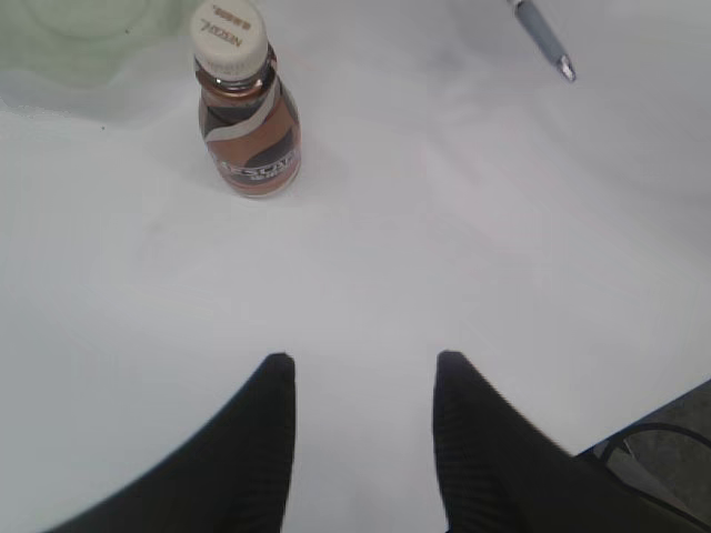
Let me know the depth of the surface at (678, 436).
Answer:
About 108.4 cm from the camera.
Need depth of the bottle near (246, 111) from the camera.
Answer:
It's 27.4 cm away.
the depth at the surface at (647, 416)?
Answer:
The depth is 40.6 cm.
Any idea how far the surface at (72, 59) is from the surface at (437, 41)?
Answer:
Roughly 26.6 cm.
